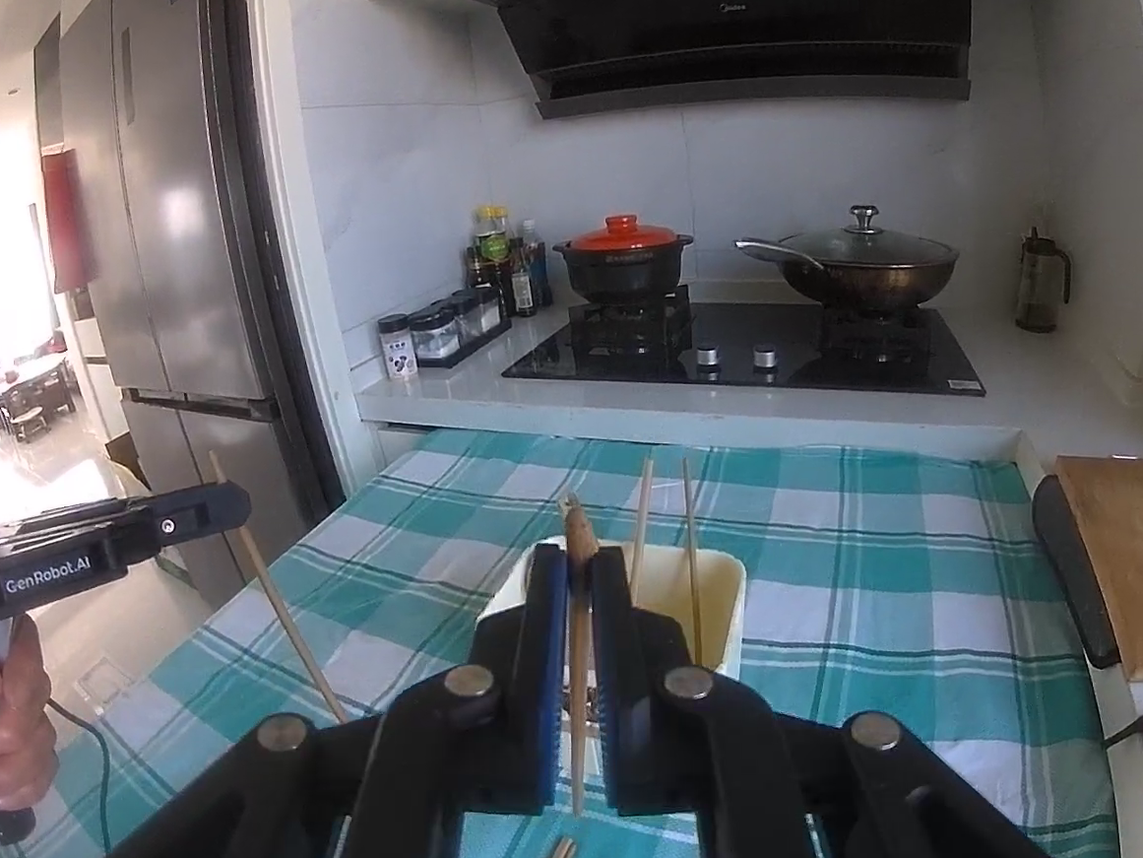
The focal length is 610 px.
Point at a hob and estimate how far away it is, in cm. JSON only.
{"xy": [742, 350], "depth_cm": 96.7}
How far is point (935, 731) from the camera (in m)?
0.344
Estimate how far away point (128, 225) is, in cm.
107.5
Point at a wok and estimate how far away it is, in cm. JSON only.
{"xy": [865, 271], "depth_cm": 79.0}
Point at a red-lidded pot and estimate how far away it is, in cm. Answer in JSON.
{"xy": [624, 261], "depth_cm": 99.7}
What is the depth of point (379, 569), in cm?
64.0
